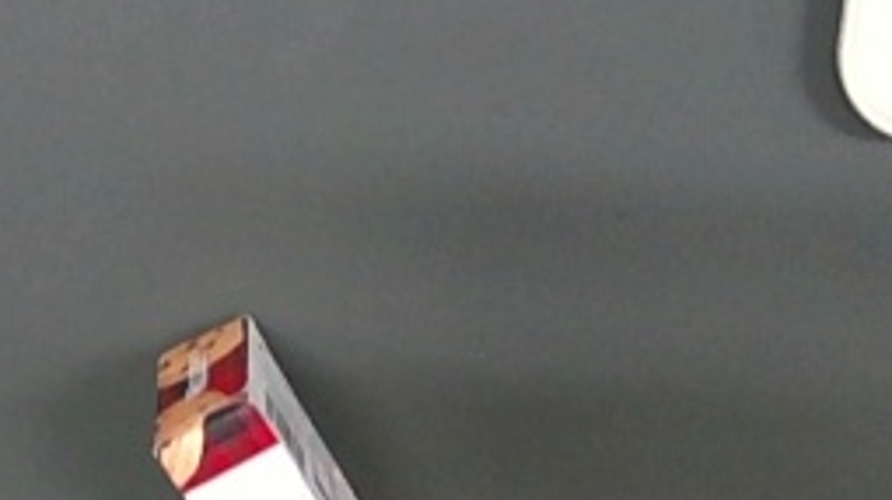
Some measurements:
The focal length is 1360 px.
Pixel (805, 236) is 0.000 m above the table.
